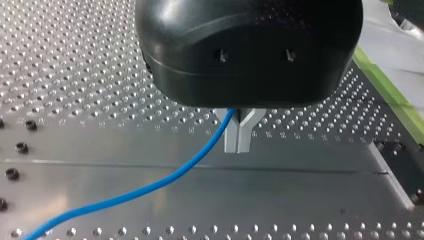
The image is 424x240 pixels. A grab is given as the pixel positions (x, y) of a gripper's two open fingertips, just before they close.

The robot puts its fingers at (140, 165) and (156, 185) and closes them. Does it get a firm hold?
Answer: No

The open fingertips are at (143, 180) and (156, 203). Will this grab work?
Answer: Yes

